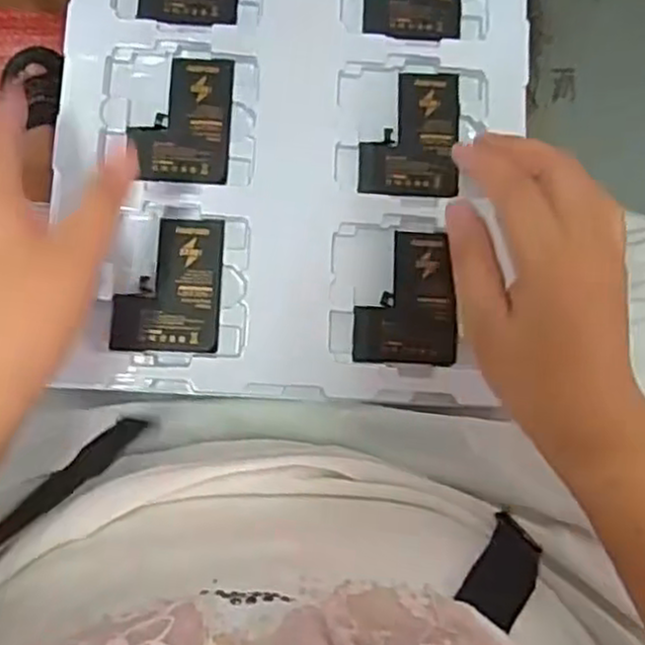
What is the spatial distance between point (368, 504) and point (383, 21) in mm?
285

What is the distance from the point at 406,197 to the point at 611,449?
191mm

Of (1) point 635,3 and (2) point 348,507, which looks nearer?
(2) point 348,507

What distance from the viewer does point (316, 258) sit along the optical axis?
0.426 meters

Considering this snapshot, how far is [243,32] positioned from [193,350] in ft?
0.634

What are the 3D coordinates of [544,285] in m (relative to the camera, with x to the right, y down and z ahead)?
(0.089, -0.016, 0.303)

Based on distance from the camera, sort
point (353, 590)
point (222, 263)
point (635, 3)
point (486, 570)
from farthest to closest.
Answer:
1. point (635, 3)
2. point (222, 263)
3. point (486, 570)
4. point (353, 590)

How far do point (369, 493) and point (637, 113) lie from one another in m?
0.907

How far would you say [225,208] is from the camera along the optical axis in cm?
42.0

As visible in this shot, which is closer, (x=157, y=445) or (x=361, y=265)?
(x=157, y=445)

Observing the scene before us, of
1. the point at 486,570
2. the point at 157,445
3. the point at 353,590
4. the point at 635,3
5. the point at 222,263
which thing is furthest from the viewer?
the point at 635,3

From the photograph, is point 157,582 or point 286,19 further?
point 286,19

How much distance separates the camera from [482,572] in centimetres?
31.2

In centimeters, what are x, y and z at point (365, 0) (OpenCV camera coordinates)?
(2.7, -19.9, 43.8)

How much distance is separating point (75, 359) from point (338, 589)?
207 millimetres

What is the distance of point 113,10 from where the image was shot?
0.415 m

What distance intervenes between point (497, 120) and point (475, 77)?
2.9cm

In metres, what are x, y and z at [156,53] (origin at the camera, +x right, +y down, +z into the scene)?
(-0.099, -0.161, 0.419)

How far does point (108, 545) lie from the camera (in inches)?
11.80

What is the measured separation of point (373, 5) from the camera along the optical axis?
439 millimetres

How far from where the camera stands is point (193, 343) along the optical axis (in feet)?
1.370

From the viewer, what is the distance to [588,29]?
3.475ft

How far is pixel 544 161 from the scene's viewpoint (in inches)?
12.68
